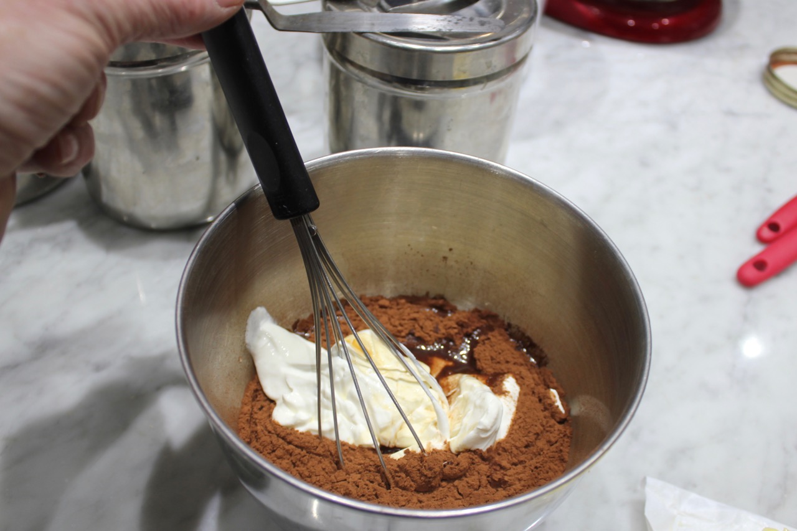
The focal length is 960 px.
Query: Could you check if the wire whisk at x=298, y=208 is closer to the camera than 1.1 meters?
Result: Yes
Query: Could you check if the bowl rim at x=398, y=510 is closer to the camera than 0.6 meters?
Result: Yes
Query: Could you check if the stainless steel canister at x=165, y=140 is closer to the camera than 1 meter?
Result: Yes
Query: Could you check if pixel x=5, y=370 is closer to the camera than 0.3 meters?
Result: No
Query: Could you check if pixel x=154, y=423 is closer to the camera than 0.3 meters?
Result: No
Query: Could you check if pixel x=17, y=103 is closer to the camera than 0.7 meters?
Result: Yes
